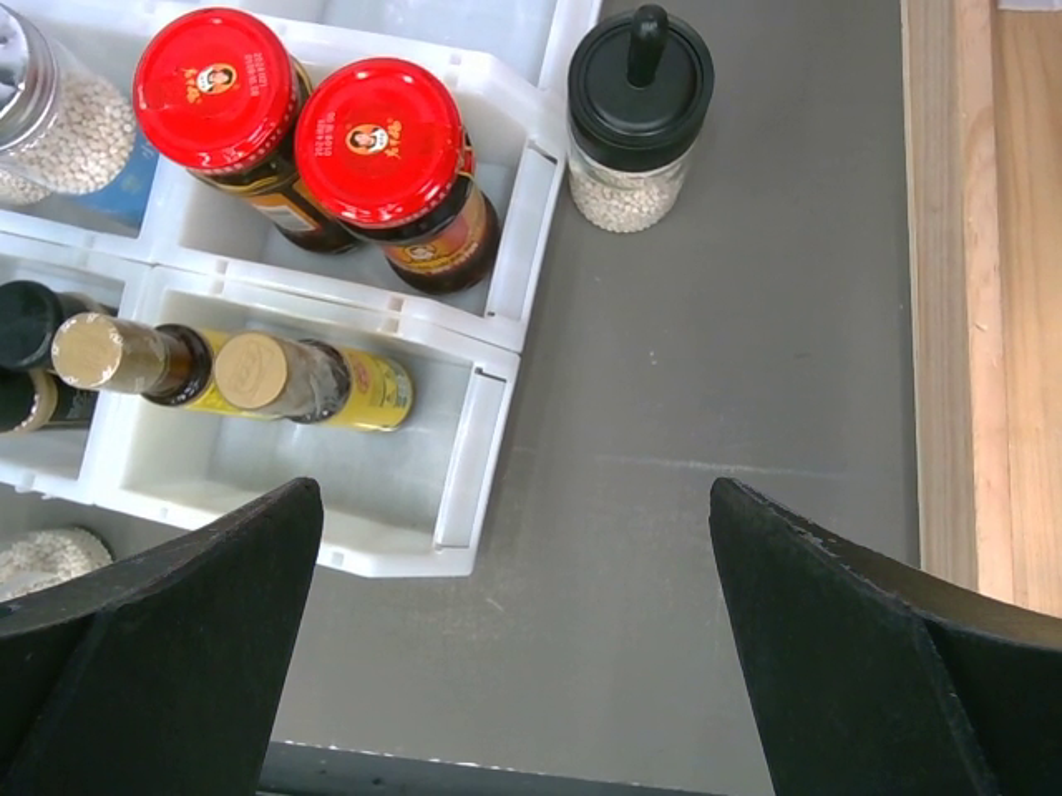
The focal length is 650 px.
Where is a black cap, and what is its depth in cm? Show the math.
Location: (639, 73)
Endpoints: (570, 66), (706, 109)
Size in the image = √((706 − 570)² + (109 − 66)²) = 143 px
Physical size ≈ 6.0 cm
Distance from the camera = focal length × physical size / size in the image = 650 × 6.0 / 143 = 27.3 cm
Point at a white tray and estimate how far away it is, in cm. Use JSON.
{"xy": [407, 493], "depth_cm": 37.7}
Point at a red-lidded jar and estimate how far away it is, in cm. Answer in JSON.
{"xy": [385, 156], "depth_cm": 24.6}
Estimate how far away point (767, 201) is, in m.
0.372
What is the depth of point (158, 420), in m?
0.328
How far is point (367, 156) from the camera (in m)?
0.246
